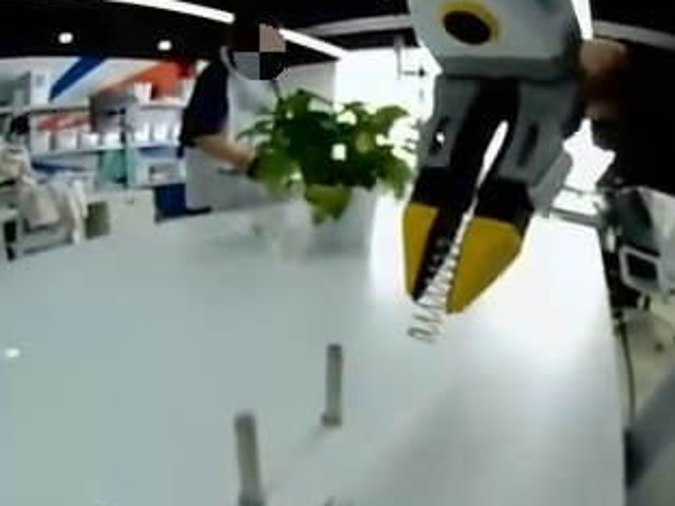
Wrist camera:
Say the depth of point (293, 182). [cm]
91cm
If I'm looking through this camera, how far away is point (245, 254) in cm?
90cm
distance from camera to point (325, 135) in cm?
87cm
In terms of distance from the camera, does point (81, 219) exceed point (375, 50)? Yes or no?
no
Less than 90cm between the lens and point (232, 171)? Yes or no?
no
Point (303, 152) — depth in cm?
88cm
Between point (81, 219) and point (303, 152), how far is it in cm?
230cm
